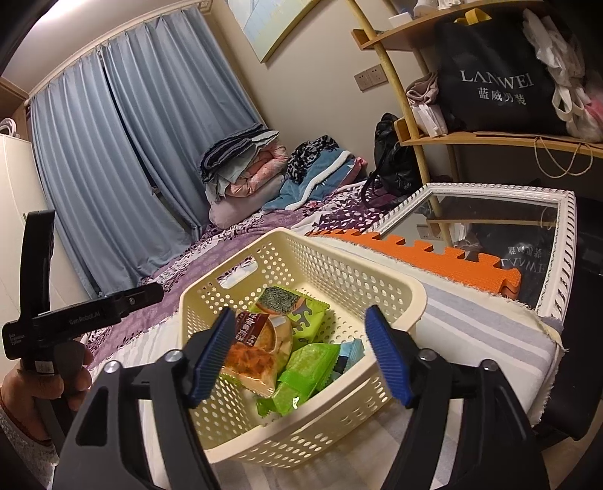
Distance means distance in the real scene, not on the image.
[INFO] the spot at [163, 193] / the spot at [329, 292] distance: 1.51 m
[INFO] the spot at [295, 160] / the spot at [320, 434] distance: 1.28 m
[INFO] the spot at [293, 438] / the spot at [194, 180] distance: 1.76 m
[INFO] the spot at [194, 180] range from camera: 1.56 m
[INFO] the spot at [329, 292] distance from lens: 0.31 m
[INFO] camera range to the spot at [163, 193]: 1.36 m
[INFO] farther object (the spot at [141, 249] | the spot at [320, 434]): the spot at [141, 249]
